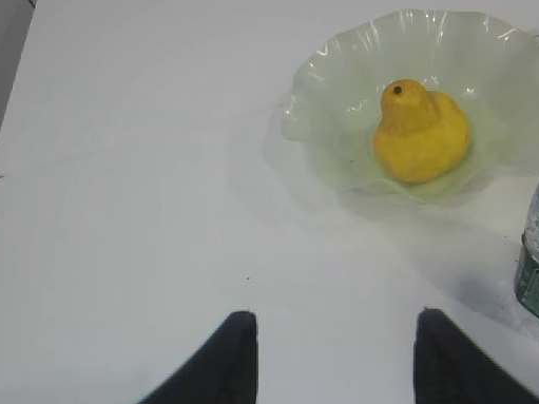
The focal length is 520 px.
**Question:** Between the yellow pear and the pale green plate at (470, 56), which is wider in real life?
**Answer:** pale green plate

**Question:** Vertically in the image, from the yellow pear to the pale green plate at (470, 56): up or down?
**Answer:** up

